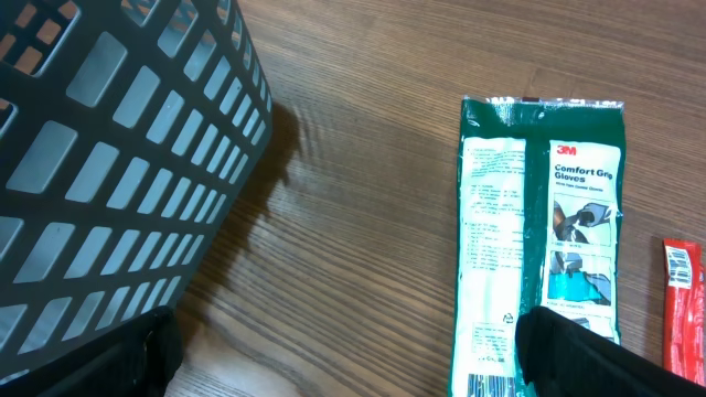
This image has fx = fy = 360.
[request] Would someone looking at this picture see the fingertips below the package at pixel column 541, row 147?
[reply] Yes.
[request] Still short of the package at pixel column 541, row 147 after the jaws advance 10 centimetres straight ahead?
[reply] Yes.
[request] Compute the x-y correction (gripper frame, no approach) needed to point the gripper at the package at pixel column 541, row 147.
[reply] Right 16.0 centimetres; down 2.2 centimetres.
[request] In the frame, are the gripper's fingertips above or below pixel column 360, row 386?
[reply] Above.
